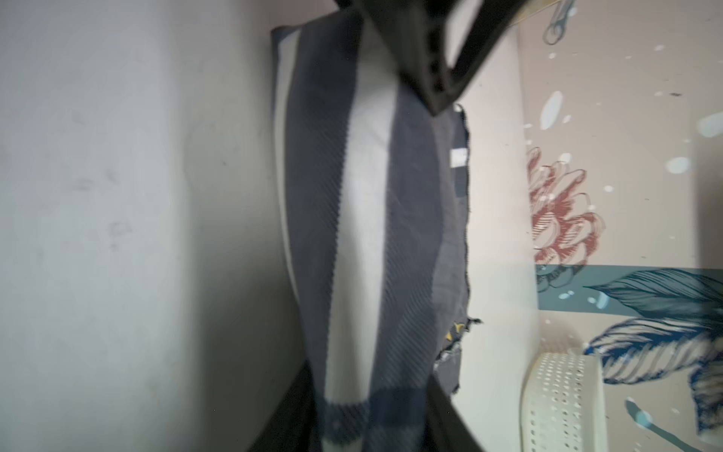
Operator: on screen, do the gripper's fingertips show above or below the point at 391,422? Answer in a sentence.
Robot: In the picture, the gripper's fingertips are above the point at 391,422.
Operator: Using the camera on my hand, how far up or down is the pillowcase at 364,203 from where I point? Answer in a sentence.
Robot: In the wrist camera image, the vertical offset of the pillowcase at 364,203 from the gripper's pointing line is 6.2 centimeters up.
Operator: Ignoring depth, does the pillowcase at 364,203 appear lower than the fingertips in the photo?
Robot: No.
